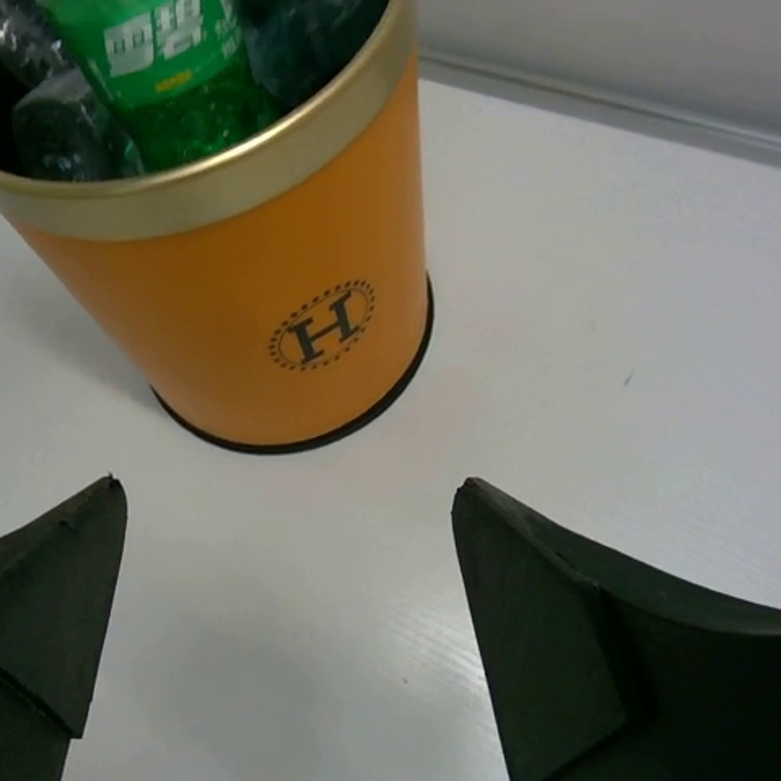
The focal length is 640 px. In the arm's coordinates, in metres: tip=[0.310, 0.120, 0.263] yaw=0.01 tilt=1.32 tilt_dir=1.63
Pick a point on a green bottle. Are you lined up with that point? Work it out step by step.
Green bottle: at (168, 65)
Spot straight below the gripper: (383, 631)
Gap right in the picture ≈ -0.042 m
Gap up in the picture ≈ 0.155 m
Picture right, in the arm's axes = (cos(yaw), sin(yaw)) = (cos(0.01), sin(0.01)) = (1.000, 0.010)
Picture up, in the arm's axes = (-sin(yaw), cos(yaw)) = (-0.010, 1.000)
Move = gap right * picture right + gap up * picture up = -0.042 * (1.000, 0.010) + 0.155 * (-0.010, 1.000) = (-0.044, 0.155) m
Target = tip + move = (0.310, 0.120) + (-0.044, 0.155) = (0.266, 0.275) m
Distance to move = sqrt((-0.044)^2 + 0.155^2) = 0.161 m
Lined up (within 0.02 m)? 0.161 >= 0.02, so no
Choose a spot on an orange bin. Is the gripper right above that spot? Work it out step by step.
Orange bin: at (254, 272)
Spot straight below the gripper: (383, 631)
Gap right in the picture ≈ -0.030 m
Gap up in the picture ≈ 0.122 m
Picture right, in the arm's axes = (cos(yaw), sin(yaw)) = (cos(0.01), sin(0.01)) = (1.000, 0.010)
Picture up, in the arm's axes = (-sin(yaw), cos(yaw)) = (-0.010, 1.000)
Move = gap right * picture right + gap up * picture up = -0.030 * (1.000, 0.010) + 0.122 * (-0.010, 1.000) = (-0.031, 0.122) m
Target = tip + move = (0.310, 0.120) + (-0.031, 0.122) = (0.279, 0.242) m
Distance to move = sqrt((-0.031)^2 + 0.122^2) = 0.126 m
Lined up (within 0.02 m)? 0.126 >= 0.02, so no
